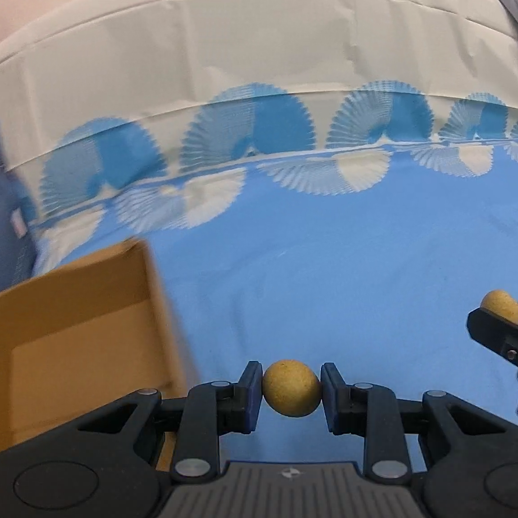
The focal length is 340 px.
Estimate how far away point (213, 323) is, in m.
0.437
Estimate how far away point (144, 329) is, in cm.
39.4
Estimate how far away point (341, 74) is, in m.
0.565
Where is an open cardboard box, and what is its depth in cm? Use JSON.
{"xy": [63, 340], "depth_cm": 37.9}
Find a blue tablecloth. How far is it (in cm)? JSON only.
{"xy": [370, 268], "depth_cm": 48.3}
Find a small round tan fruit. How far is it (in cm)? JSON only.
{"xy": [291, 386], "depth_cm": 12.7}
